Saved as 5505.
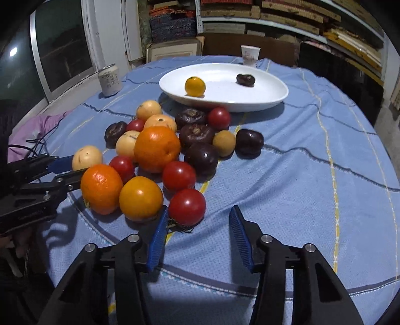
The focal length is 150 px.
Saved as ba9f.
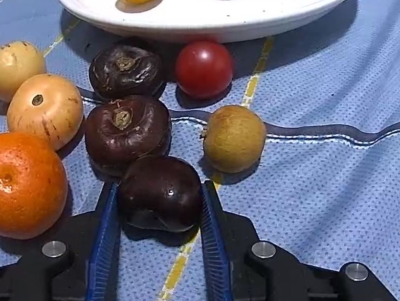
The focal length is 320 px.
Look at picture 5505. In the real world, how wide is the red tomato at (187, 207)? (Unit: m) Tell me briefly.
Approximately 0.028m.
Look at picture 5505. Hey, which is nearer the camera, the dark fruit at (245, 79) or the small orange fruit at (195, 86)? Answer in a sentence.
The small orange fruit is closer.
